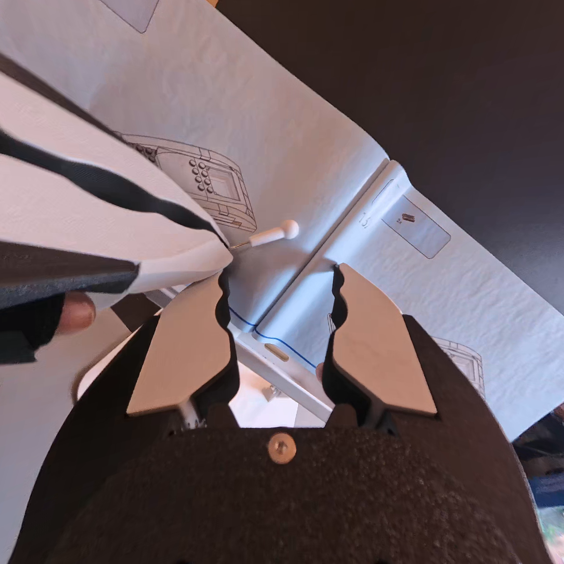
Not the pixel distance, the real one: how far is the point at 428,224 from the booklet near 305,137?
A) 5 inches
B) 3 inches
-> B
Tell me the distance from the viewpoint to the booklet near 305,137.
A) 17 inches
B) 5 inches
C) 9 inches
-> B
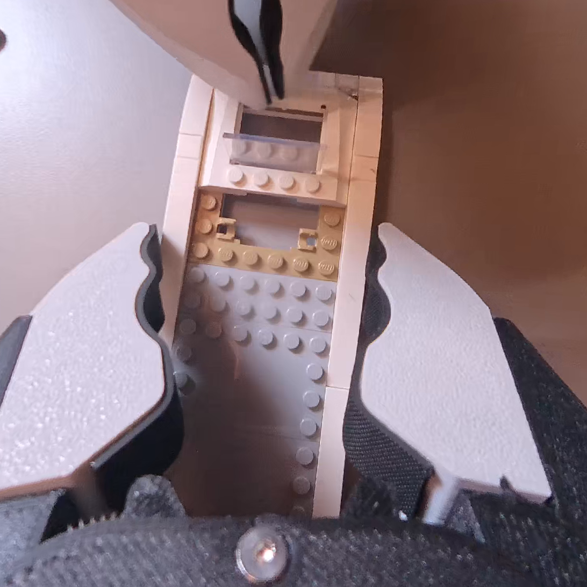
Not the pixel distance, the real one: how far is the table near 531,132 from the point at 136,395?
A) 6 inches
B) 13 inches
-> A
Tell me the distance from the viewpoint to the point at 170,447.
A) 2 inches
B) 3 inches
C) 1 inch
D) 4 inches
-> B
